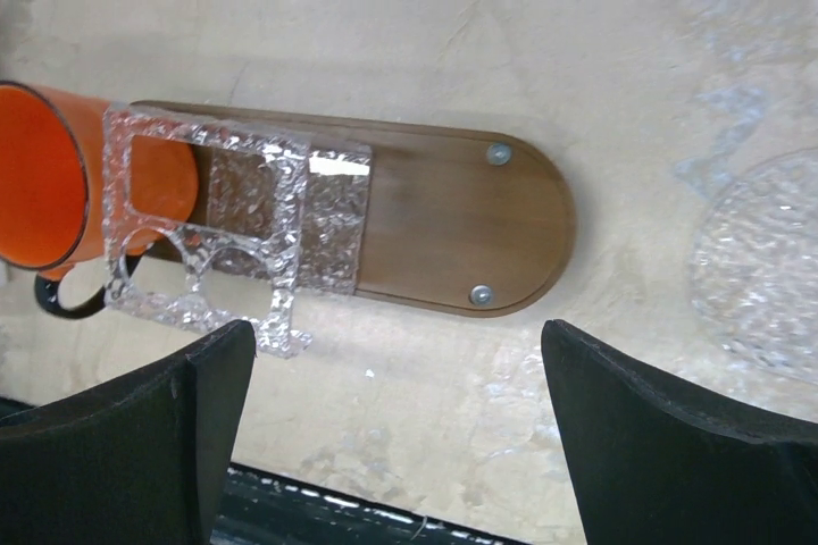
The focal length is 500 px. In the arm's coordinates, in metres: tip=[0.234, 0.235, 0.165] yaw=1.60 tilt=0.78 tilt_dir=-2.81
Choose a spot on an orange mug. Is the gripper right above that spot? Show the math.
Orange mug: pixel (26, 142)
Spot straight below the gripper: (467, 270)
Error right in the image ≈ -0.233 m
Error up in the image ≈ 0.071 m
Image right, in the arm's axes = (cos(yaw), sin(yaw)) = (cos(1.60), sin(1.60)) = (-0.029, 1.000)
Image up, in the arm's axes = (-sin(yaw), cos(yaw)) = (-1.000, -0.029)
Move = error right * image right + error up * image up = -0.233 * (-0.029, 1.000) + 0.071 * (-1.000, -0.029) = (-0.064, -0.235) m
Goal = tip + move = (0.234, 0.235) + (-0.064, -0.235) = (0.170, 0.000) m
Length of the move = sqrt((-0.064)^2 + (-0.235)^2) = 0.244 m
Lined up (within 0.02 m)? 0.244 >= 0.02, so no
